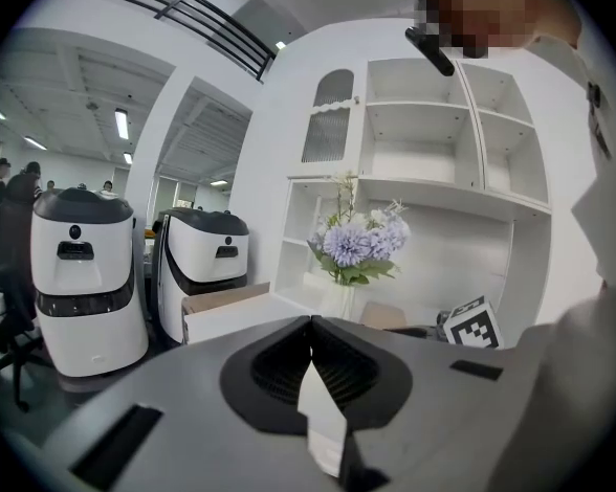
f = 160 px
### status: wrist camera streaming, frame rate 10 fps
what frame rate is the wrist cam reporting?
The wrist camera is reporting 10 fps.

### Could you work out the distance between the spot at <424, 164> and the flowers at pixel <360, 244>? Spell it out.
twenty-eight inches

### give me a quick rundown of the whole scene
It's a bright indoor space seen past a dark gripper, with a white shelving unit against the wall and a bunch of flowers in front of it. Two white machines with dark tops stand on the left, with a few people behind them. A cube with a black and white marker sits to the right, and part of a person shows along the right edge with a blurred patch at the top.

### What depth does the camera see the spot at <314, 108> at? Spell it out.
twenty-two inches

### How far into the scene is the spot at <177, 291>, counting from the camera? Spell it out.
twenty-nine inches

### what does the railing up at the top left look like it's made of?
It looks like dark painted metal.

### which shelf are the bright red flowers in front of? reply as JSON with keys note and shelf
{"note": "the flowers are pale purple and white, not bright red", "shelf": "white shelving unit"}

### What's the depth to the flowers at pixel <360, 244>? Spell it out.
eight inches

